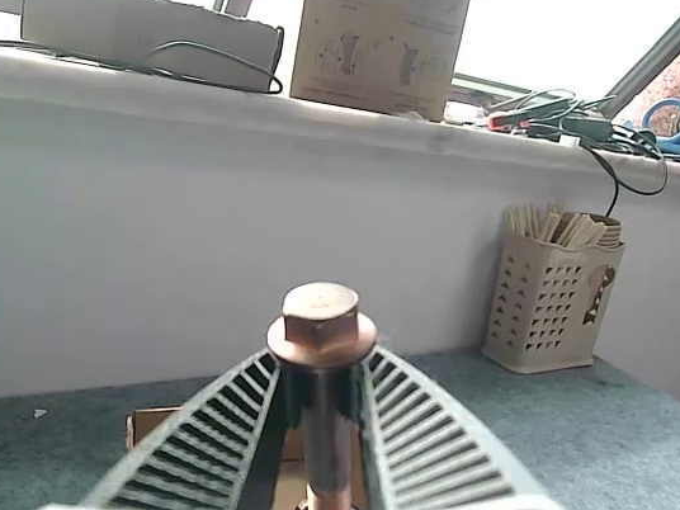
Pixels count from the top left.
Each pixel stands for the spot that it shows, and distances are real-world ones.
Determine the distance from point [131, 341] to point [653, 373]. approximately 80.3 cm
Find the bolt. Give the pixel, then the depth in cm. [326, 459], 12.8 cm
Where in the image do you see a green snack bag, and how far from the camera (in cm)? I can't spot any green snack bag.
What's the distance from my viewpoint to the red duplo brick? The camera can't see the red duplo brick from here.
